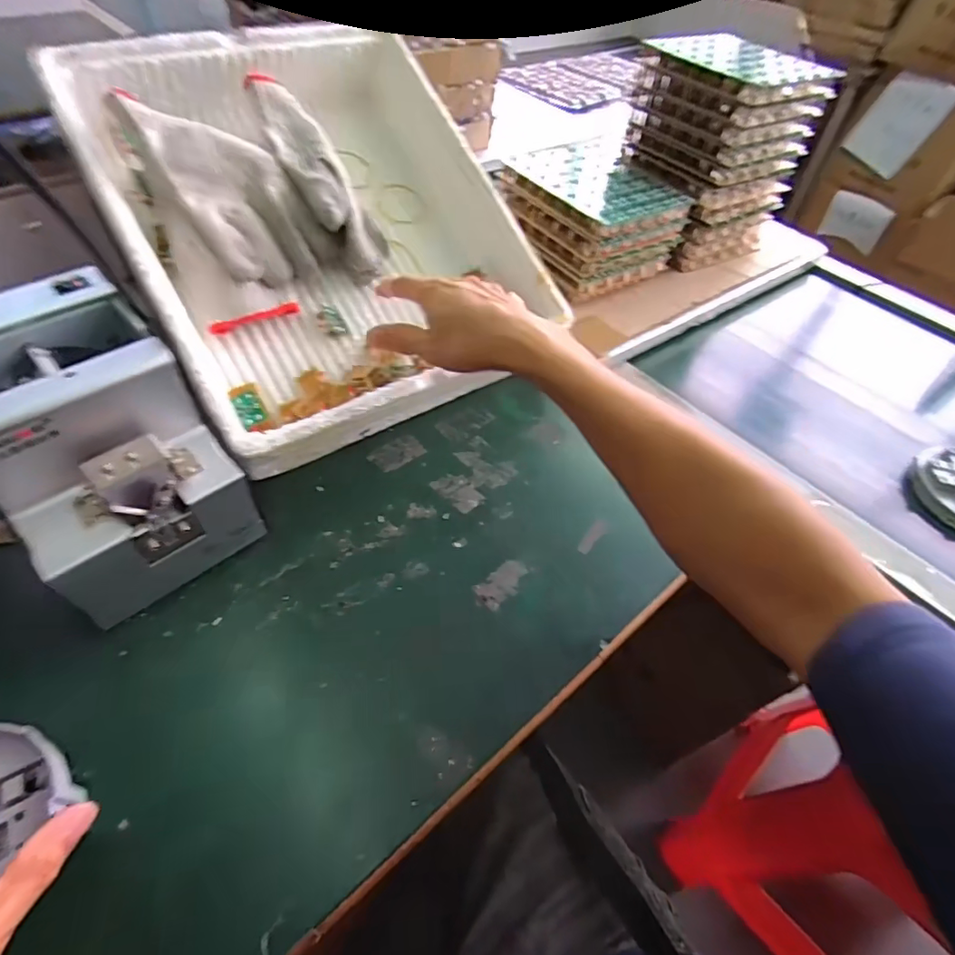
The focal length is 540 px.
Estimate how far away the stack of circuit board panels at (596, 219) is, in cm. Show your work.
Edges: (561, 144), (645, 279)
Physical size ≈ 18.9 cm
Size in the image = sqrt((645 - 561)^2 + (279 - 144)^2) = 159 px
Distance from the camera = focal length * physical size / size in the image = 540 * 18.9 / 159 = 64.2 cm
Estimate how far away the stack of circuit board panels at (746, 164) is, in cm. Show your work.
Edges: (712, 33), (712, 265)
Physical size ≈ 29.2 cm
Size in the image = 265 - 33 = 232 px
Distance from the camera = focal length * physical size / size in the image = 540 * 29.2 / 232 = 68.0 cm
